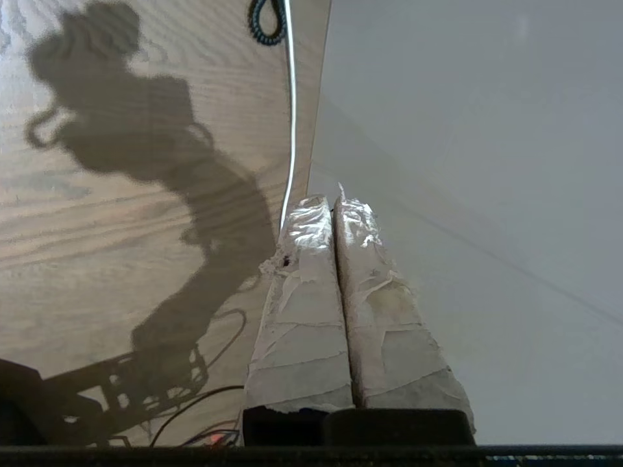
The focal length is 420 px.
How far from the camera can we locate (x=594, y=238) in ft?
1.33

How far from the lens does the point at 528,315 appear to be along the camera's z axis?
470 mm

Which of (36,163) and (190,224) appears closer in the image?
(36,163)

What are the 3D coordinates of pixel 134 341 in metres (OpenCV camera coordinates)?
(-0.297, 0.181, 0.687)

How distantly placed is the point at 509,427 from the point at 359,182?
0.38 m

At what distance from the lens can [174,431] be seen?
2.766 feet

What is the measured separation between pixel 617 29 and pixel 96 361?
77.8 centimetres

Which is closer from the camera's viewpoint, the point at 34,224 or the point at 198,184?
the point at 34,224

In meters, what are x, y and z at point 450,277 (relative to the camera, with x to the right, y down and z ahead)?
(0.177, 0.057, 0.544)

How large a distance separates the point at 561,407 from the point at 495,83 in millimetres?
358

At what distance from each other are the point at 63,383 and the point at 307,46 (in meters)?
0.66

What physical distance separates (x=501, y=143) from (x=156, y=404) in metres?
0.73

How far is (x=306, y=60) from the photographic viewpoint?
2.147 feet

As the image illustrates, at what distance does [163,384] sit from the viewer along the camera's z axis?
0.77 m

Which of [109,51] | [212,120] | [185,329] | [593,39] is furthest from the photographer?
[185,329]

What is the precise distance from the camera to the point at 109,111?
520mm

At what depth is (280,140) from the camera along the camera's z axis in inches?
27.10

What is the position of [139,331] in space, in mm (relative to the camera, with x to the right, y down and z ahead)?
(-288, 165, 687)

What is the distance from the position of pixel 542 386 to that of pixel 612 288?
14.3 cm

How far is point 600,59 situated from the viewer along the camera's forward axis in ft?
1.23

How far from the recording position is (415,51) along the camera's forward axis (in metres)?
0.53

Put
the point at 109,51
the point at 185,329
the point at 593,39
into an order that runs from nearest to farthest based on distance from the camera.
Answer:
the point at 593,39
the point at 109,51
the point at 185,329
